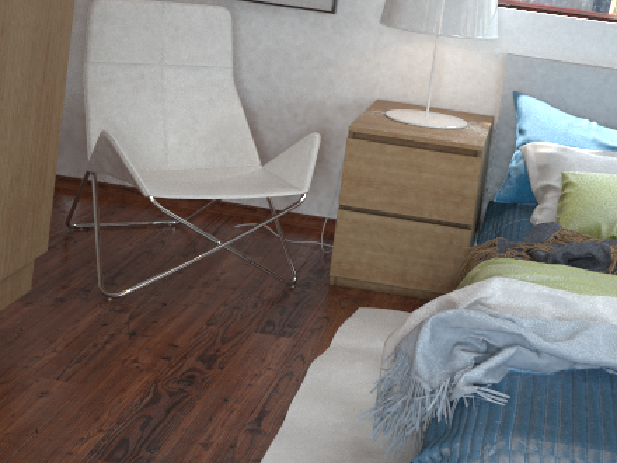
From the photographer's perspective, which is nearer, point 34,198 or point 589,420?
point 589,420

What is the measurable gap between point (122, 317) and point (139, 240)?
2.42 ft

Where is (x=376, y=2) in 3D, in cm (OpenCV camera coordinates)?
(24, -82, 437)

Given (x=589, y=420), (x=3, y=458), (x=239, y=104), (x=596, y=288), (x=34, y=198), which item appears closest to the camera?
(x=589, y=420)

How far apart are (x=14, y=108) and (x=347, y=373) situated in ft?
3.51

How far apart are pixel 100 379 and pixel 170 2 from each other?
1479mm

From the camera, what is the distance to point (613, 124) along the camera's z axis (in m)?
4.26

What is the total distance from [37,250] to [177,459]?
29.1 inches

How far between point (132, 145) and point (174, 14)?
1.53ft

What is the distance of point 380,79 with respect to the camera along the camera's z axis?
4432mm

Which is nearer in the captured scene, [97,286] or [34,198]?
[34,198]

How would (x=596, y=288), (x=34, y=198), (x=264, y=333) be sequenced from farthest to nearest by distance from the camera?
(x=264, y=333) > (x=34, y=198) > (x=596, y=288)

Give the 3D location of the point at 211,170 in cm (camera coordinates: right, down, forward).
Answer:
(-32, -20, 407)

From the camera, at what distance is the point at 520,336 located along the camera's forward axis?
255 centimetres

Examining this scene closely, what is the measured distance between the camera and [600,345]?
2565 mm

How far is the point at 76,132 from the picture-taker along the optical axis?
471 centimetres

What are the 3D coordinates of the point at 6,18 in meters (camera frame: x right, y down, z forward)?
(-0.67, -0.47, 2.74)

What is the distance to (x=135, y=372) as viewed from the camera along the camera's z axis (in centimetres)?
318

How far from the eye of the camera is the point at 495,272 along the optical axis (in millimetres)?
2973

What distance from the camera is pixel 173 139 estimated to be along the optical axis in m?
4.07

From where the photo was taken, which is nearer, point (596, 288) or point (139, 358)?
point (596, 288)

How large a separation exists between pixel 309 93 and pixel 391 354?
193cm

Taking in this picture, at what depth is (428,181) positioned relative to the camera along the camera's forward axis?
3836 millimetres
